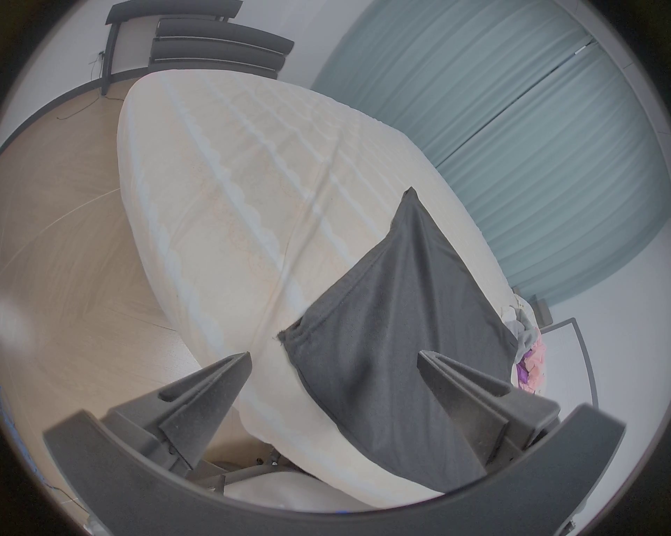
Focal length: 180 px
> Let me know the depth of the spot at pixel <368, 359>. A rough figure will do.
14 cm
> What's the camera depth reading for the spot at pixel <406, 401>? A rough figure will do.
15 cm
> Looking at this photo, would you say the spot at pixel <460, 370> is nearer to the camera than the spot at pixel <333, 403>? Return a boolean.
true
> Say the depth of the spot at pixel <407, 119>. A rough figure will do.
122 cm
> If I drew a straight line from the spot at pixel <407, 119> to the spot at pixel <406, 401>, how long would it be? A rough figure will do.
185 cm
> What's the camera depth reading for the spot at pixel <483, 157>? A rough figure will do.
102 cm
